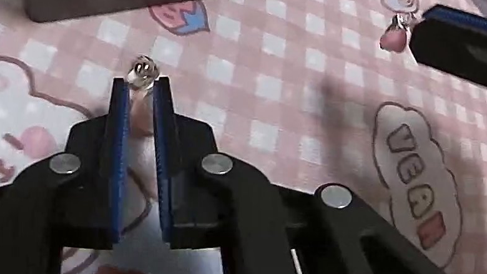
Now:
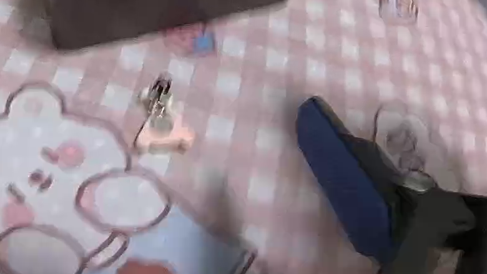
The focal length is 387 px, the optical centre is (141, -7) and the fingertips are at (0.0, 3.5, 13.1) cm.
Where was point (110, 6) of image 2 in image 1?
out of view
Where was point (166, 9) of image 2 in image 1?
out of view
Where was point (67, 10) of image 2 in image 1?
out of view
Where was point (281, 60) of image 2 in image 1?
[279, 47]
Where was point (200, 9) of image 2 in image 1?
out of view
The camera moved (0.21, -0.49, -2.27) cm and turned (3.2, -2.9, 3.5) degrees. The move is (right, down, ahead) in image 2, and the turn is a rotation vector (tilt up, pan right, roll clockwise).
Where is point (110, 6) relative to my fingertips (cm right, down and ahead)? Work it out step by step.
Same point in image 1: out of view, so can't triangulate
Depth ≈ 16.3 cm
Right of the camera = (x - centre x) × depth / focal length = (110 - 141) × 16.3 / 387 = -1.3 cm
Down from the camera = (y - centre y) × depth / focal length = (6 - (-7)) × 16.3 / 387 = 0.5 cm
Offset = (right, down, depth) - fingertips = (-1.3, 0.5, 16.3) - (0.0, 3.5, 13.1) = (-1.3, -3.0, 3.2) cm
Would the fingertips close on that exact spot? no
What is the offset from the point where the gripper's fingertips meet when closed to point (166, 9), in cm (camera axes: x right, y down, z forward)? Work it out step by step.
Same point in image 1: out of view, so can't triangulate
Depth ≈ 18.0 cm
Right of the camera = (x - centre x) × depth / focal length = (166 - 141) × 18.0 / 387 = 1.2 cm
Down from the camera = (y - centre y) × depth / focal length = (9 - (-7)) × 18.0 / 387 = 0.7 cm
Offset = (right, down, depth) - fingertips = (1.2, 0.7, 18.0) - (0.0, 3.5, 13.1) = (1.2, -2.8, 4.9) cm
Would the fingertips close on that exact spot? no
